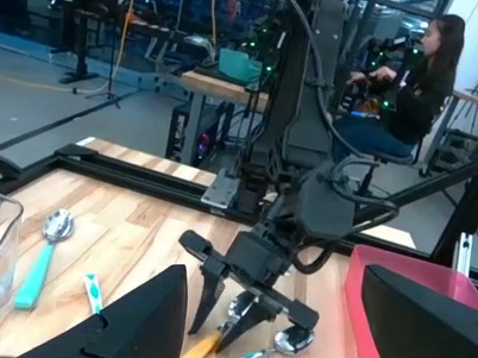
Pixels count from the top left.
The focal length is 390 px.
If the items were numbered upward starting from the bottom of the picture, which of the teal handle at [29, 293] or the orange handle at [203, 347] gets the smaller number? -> the orange handle
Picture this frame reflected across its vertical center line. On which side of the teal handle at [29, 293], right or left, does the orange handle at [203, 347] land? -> left
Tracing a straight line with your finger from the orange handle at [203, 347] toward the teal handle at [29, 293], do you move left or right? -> left
